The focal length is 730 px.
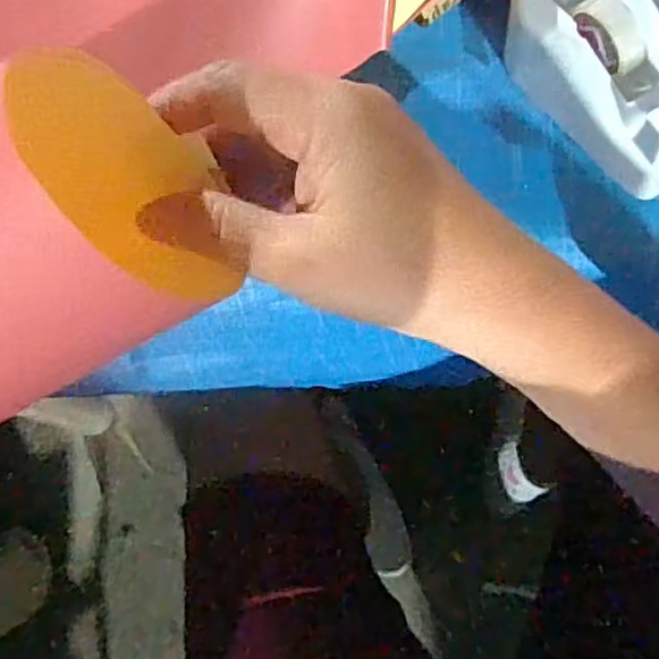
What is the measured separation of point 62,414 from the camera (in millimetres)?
1007

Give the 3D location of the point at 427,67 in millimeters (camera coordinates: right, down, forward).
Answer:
(46, -123, 323)

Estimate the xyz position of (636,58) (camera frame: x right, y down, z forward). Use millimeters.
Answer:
(126, -111, 275)

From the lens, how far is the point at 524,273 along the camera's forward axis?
0.650ft

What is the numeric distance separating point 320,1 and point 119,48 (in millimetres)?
95

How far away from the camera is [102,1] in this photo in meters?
0.336

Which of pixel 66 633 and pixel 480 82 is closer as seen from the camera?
pixel 480 82

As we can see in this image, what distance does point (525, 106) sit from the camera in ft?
1.030

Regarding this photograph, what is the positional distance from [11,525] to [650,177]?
2.965 ft

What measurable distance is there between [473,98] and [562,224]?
0.237ft

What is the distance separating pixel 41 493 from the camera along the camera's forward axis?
3.269 feet

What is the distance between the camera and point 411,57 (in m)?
0.324

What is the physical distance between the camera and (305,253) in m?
0.197

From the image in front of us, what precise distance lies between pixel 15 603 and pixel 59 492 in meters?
0.123

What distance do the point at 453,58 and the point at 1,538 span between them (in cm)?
85.5

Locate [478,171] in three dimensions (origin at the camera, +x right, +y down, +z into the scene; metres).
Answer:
(0.065, -0.070, 0.307)

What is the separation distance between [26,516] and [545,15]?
0.906 m

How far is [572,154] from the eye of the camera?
12.06 inches

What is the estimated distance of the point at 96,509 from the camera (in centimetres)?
102.7
